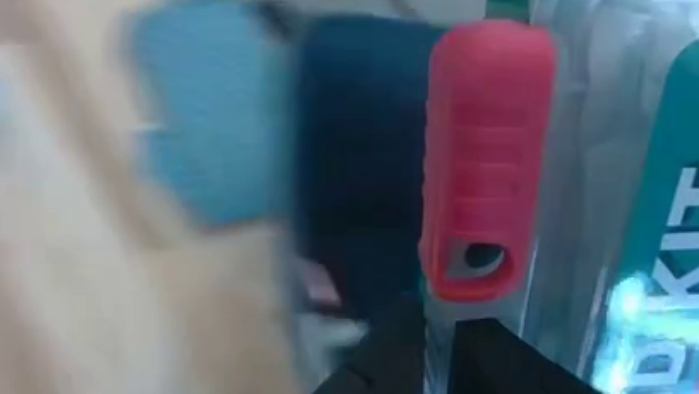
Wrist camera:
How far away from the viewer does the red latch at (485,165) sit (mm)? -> It's roughly 83 millimeters from the lens.
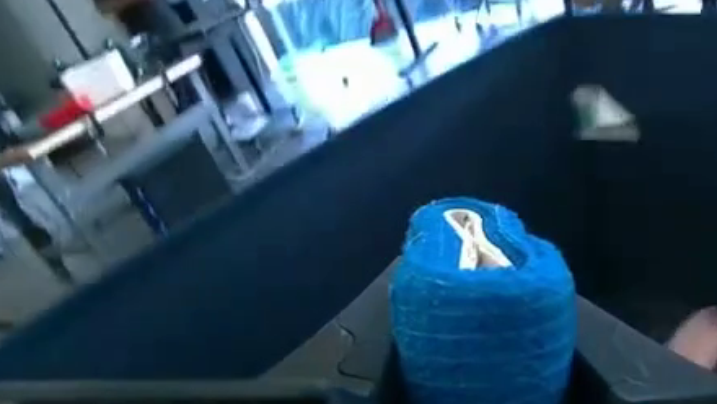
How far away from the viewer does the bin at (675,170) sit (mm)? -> It's roughly 301 millimeters from the lens.
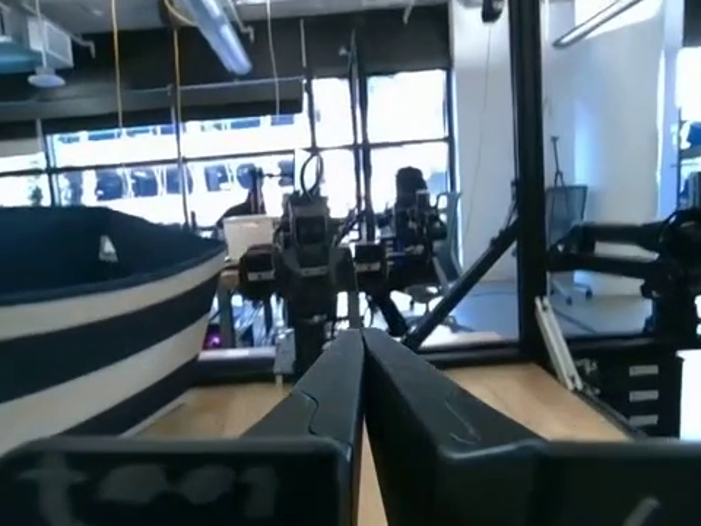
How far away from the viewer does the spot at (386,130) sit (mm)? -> It's roughly 4967 millimeters from the lens.
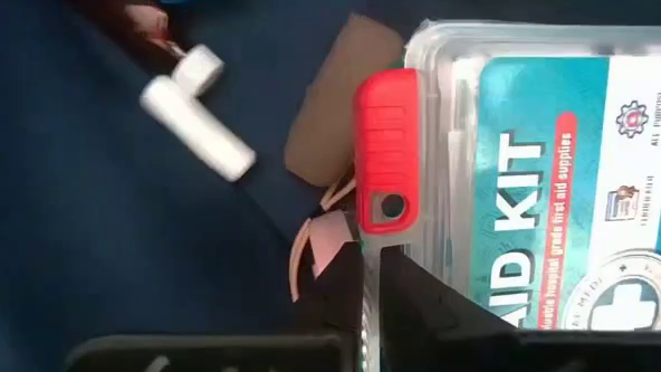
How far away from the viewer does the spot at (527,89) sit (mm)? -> It's roughly 92 millimeters from the lens.
